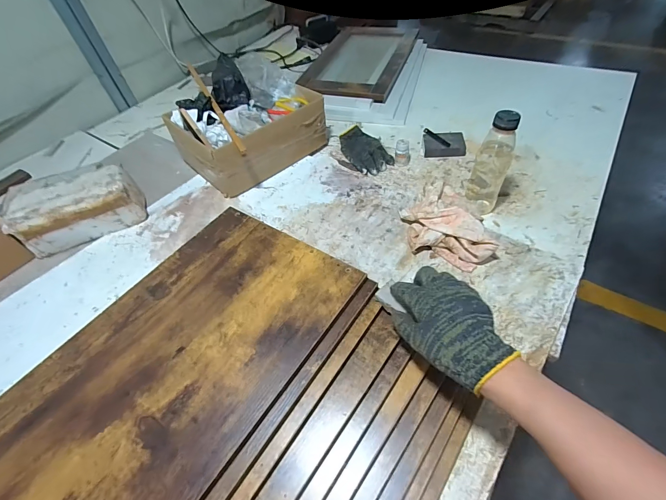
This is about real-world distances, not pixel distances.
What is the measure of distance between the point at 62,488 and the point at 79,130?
3.656 ft

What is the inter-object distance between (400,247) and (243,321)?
332 mm

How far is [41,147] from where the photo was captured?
99.8 centimetres

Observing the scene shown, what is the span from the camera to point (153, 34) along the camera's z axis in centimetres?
110.5

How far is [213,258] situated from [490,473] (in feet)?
1.492

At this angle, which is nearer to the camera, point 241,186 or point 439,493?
point 439,493

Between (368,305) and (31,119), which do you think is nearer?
(368,305)

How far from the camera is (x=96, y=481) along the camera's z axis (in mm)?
318

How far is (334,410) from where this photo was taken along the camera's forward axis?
370mm

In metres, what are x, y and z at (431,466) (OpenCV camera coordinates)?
(0.115, 0.251, 0.377)

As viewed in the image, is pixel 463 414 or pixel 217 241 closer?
pixel 463 414

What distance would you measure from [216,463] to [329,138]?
0.811 m

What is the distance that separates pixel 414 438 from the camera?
382 millimetres

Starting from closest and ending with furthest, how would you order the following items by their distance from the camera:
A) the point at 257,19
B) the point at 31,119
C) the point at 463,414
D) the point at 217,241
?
the point at 463,414 < the point at 217,241 < the point at 31,119 < the point at 257,19

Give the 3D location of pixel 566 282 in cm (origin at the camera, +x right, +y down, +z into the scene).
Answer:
(39.0, 5.3, 54.3)

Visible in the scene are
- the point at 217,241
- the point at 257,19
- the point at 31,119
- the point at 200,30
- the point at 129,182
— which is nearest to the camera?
the point at 217,241

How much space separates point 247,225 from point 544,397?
0.439m

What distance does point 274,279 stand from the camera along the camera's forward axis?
451 mm

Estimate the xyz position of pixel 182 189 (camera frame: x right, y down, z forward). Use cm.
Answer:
(-37.1, -14.9, 80.0)

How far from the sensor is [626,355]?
1.311 meters

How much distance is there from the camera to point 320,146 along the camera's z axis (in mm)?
873

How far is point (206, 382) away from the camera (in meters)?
0.368

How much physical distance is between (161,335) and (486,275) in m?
0.514
